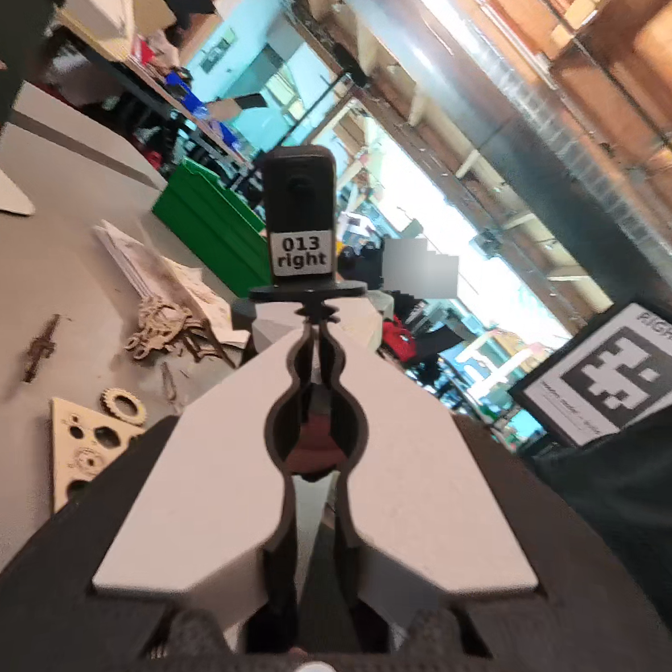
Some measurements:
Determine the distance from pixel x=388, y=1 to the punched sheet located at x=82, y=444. 522.0 centimeters.
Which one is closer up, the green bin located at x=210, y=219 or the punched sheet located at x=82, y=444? The punched sheet.
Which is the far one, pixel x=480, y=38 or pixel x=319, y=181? Pixel x=480, y=38.
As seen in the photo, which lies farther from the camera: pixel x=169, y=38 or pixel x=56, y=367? Pixel x=169, y=38.
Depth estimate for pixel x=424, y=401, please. 9.9 centimeters.
